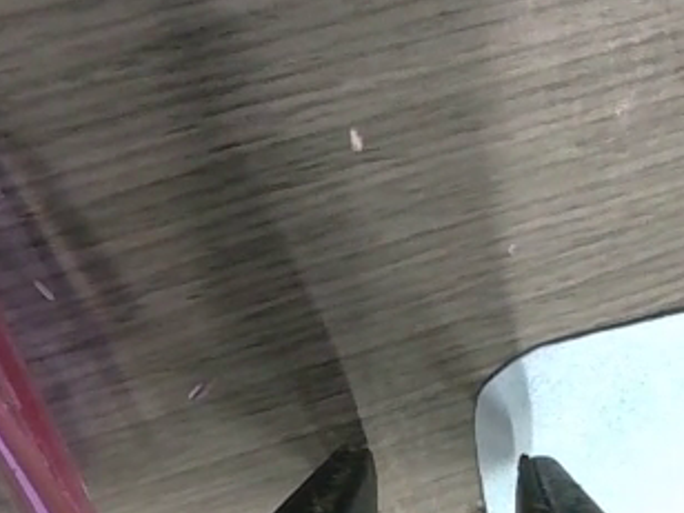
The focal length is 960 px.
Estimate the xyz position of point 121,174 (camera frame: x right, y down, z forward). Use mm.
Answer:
(-26, -9, 118)

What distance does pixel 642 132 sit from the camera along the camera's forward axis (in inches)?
4.99

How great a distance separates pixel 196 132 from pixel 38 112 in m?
0.017

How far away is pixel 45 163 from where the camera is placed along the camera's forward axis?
0.381 feet

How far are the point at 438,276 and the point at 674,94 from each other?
0.130 ft

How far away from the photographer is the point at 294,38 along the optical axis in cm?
11.3

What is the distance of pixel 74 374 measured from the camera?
0.131 meters

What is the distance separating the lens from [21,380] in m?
0.130

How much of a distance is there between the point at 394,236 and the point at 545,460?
38mm

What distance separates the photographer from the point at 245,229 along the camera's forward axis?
12.5cm

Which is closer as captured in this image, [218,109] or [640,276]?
[218,109]

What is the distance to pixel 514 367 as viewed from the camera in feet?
0.471

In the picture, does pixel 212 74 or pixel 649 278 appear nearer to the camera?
pixel 212 74

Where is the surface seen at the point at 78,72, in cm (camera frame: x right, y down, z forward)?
(-2.8, -2.0, 11.2)

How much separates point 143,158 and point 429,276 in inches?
1.60

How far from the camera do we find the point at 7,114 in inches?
4.43

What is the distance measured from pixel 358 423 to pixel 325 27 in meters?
0.060

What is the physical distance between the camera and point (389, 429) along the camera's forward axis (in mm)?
146

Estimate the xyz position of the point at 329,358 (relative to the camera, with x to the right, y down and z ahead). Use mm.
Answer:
(-1, 15, 137)

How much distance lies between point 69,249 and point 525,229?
59 mm
